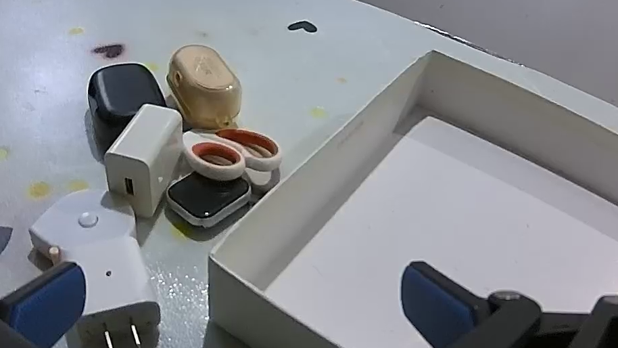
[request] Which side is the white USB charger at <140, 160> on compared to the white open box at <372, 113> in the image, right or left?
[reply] left
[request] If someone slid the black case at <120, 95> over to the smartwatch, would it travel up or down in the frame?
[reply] down
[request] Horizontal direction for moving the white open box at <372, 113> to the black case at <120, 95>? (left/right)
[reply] left
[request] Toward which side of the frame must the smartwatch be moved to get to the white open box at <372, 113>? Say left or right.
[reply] right
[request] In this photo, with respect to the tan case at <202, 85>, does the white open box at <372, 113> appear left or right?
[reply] right
